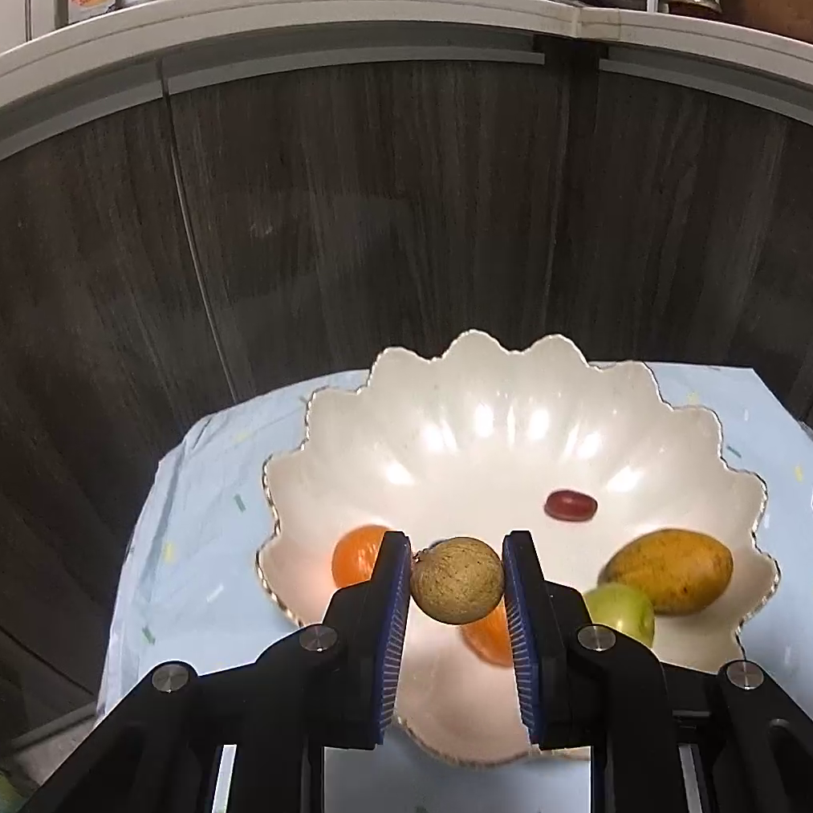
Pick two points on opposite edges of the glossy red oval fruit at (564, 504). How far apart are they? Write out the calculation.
Actual size ≈ 3.3 cm
Opposite edges: (545, 501), (596, 510)
Size in the image = √((596 − 545)² + (510 − 501)²) = 52 px
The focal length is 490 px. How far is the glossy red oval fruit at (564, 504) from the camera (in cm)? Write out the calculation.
Depth = focal length × actual size / size in the image = 490 × 3.3 / 52 = 31.1 cm
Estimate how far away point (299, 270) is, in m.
0.41
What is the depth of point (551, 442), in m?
0.34
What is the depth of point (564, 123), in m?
0.50
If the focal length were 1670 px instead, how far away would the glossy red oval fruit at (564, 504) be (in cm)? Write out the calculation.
Depth = focal length × actual size / size in the image = 1670 × 3.3 / 52 = 106.0 cm
